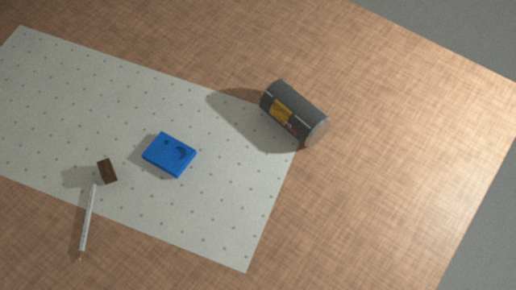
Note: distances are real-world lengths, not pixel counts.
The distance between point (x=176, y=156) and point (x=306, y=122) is 9 inches.
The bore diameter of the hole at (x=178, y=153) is 1 inch.
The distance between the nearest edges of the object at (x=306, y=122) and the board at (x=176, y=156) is 5 inches.
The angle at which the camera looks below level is 60°.
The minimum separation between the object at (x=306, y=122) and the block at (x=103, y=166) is 11 inches.
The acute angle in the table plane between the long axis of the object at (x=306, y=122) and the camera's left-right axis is 46°.
